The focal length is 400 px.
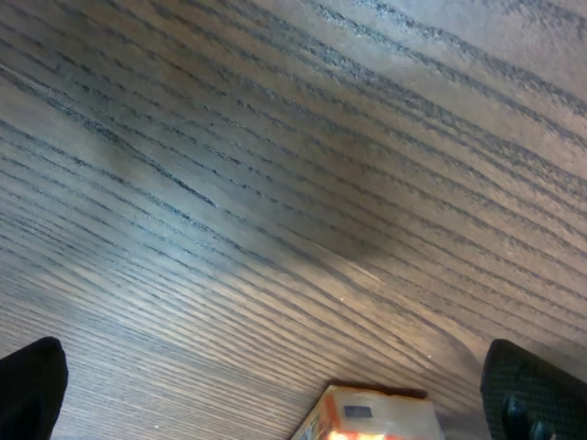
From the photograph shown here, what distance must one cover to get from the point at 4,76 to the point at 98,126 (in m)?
0.025

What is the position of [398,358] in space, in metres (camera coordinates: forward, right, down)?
(0.175, 0.045, 0.060)

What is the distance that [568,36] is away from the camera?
10.2 cm

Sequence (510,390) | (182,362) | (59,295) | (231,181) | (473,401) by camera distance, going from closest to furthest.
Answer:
(510,390) → (231,181) → (59,295) → (182,362) → (473,401)

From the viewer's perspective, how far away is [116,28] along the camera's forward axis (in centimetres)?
9.1

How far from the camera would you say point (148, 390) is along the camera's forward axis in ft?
0.578

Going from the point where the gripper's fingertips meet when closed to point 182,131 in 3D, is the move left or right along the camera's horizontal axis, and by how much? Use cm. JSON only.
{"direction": "left", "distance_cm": 2.3}

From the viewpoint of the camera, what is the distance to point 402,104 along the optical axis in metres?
0.108

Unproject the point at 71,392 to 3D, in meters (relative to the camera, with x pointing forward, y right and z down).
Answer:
(0.174, -0.101, 0.079)

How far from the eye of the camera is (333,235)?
132 mm

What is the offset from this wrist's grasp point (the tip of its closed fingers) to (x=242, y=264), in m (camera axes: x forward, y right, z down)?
(0.042, -0.011, -0.019)

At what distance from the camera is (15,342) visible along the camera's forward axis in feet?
0.498

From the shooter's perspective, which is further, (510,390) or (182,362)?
(182,362)

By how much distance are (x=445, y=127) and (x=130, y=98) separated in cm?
8.6

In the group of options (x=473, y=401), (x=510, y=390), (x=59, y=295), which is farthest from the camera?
(x=473, y=401)

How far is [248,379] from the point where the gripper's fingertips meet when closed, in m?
0.090

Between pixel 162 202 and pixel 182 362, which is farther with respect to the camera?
pixel 182 362

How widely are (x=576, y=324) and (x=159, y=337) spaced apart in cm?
17.1

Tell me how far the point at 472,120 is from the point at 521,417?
74mm

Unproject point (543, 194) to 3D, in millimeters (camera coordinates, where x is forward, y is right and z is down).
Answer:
(129, 79, -8)

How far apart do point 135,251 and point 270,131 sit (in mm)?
62

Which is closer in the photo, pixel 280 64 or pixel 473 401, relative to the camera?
pixel 280 64

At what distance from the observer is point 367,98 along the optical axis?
0.106 m

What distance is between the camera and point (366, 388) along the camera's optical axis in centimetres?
18.6

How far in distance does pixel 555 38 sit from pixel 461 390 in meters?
0.157

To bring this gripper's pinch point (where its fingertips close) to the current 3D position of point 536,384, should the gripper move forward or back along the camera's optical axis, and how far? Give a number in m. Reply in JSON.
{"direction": "back", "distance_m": 0.018}

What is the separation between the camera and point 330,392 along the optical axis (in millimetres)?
182
